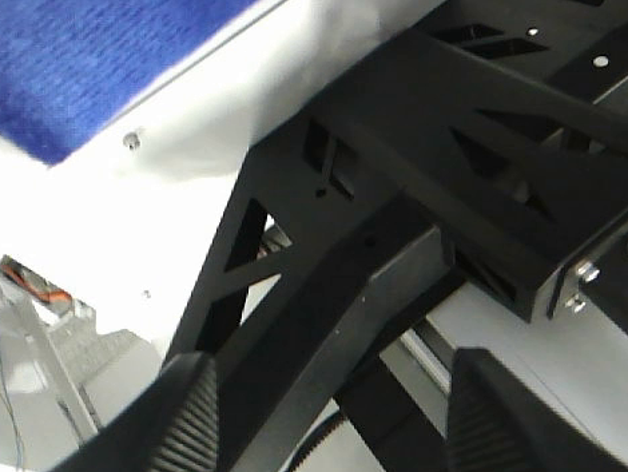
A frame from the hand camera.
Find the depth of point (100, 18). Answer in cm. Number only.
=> 10.1
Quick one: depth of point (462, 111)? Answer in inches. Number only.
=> 13.5
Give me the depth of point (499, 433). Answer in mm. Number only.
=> 93
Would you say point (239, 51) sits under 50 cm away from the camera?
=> yep
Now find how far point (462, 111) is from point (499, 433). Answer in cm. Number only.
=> 27.2
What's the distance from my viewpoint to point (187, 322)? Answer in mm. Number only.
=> 342
